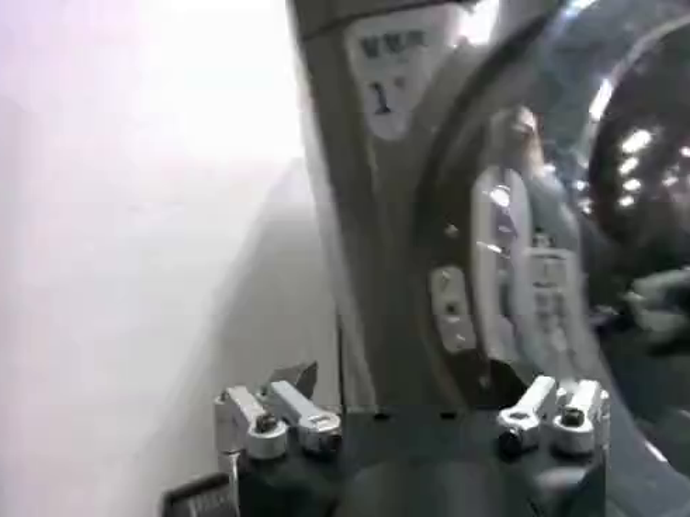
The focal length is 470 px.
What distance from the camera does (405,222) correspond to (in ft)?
1.513

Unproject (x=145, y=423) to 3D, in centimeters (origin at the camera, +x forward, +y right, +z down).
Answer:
(109.7, -45.3, 37.8)

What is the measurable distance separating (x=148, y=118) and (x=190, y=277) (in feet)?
1.289

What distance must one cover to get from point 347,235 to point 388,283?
64 millimetres

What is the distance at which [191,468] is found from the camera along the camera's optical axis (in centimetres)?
110.2

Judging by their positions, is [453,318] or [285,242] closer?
[453,318]

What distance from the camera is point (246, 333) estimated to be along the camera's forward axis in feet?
3.786

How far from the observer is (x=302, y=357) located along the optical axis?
1.150 m

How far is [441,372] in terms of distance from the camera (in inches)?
17.75

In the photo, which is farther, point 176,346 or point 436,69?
point 176,346

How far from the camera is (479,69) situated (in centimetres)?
46.1

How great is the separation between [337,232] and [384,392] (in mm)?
170

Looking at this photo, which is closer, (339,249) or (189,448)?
(339,249)

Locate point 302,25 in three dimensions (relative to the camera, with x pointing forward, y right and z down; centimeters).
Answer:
(49.7, -4.3, -24.5)

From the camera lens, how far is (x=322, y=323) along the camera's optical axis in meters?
1.159

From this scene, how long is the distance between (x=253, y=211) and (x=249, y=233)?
0.186 feet

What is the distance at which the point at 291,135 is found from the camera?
117.9 cm

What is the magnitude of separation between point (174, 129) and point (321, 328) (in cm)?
59.7

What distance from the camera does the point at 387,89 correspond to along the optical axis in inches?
18.12

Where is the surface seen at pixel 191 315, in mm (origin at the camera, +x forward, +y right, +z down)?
(1141, -362, 136)

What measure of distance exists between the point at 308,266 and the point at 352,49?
74.2 cm
